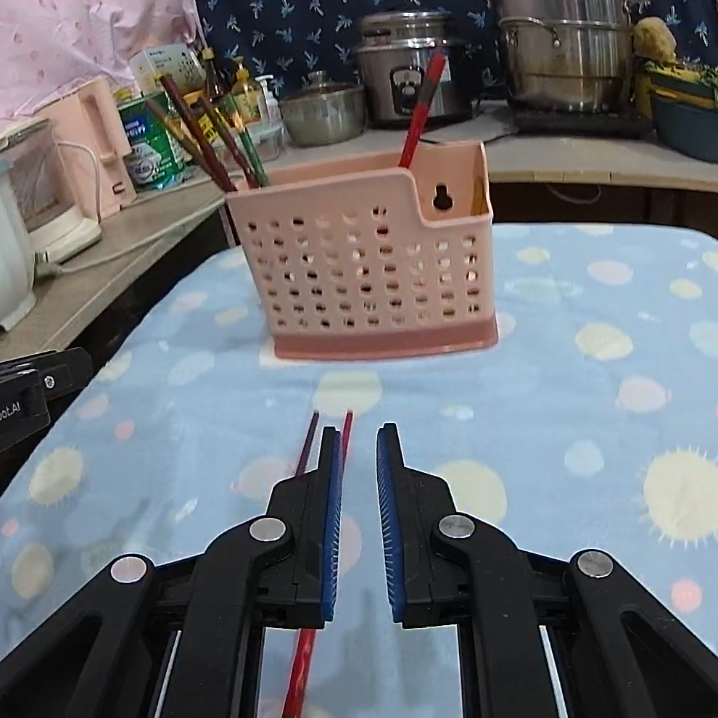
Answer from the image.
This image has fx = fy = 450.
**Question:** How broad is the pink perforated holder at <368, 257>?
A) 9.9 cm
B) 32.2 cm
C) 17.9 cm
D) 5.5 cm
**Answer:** C)

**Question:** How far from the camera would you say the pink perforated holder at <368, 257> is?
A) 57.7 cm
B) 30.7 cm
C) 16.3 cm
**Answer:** B)

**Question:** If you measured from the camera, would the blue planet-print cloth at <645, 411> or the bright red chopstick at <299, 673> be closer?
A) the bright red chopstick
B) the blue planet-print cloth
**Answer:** A)

